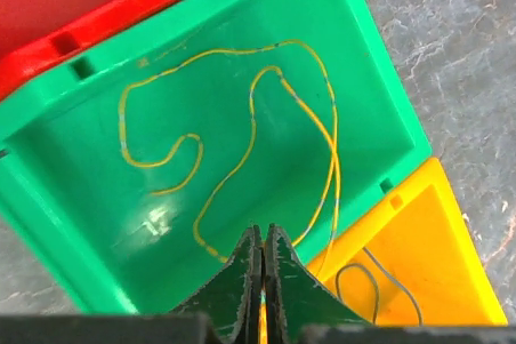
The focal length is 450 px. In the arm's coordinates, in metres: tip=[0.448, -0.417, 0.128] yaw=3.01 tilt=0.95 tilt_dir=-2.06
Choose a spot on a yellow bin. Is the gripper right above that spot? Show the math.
Yellow bin: pixel (414, 231)
Going straight down, the gripper lands at: (178, 216)
Offset right in the picture ~ 0.129 m
Offset up in the picture ~ -0.011 m
Picture right, in the arm's axes = (cos(yaw), sin(yaw)) = (cos(3.01), sin(3.01)) = (-0.991, 0.131)
Picture up, in the arm's axes = (-sin(yaw), cos(yaw)) = (-0.131, -0.991)
Move = offset right * picture right + offset up * picture up = 0.129 * (-0.991, 0.131) + (-0.011) * (-0.131, -0.991) = (-0.126, 0.028) m
Target = tip + move = (0.448, -0.417) + (-0.126, 0.028) = (0.322, -0.389) m
Length of the move = sqrt((-0.126)**2 + 0.028**2) = 0.129 m
Lined up (within 0.02 m)? 0.129 >= 0.02, so no
